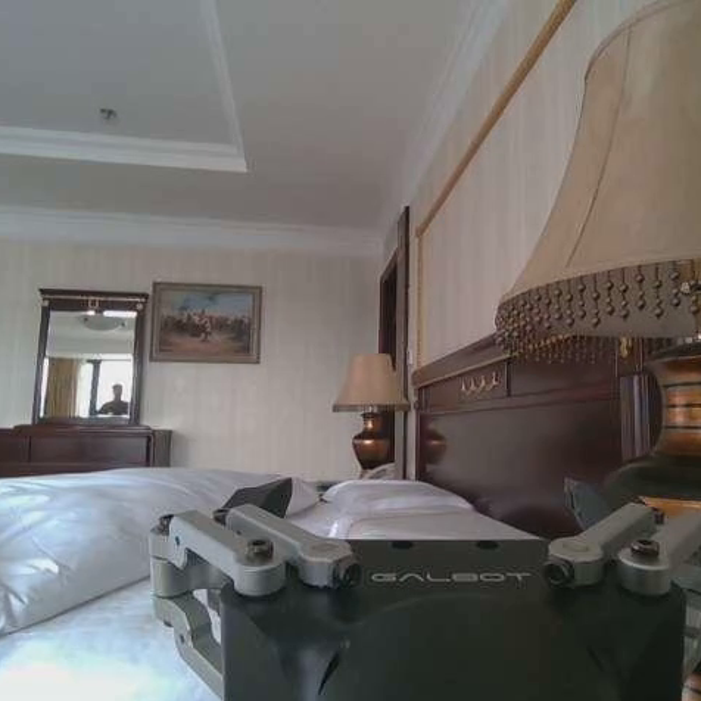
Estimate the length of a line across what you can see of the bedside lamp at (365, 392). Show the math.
Actual span ≈ 55.9 cm
Edge pixels: (352, 360), (389, 453)
Span in the image = √((389 − 352)² + (453 − 360)²) = 100 px
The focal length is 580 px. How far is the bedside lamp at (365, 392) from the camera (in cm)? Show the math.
Depth = focal length × actual span / span in the image = 580 × 55.9 / 100 = 324.2 cm
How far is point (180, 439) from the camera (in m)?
4.282
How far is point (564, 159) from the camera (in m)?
1.425
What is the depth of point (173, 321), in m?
4.365
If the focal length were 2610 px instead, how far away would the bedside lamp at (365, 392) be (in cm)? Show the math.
Depth = focal length × actual span / span in the image = 2610 × 55.9 / 100 = 1459.0 cm
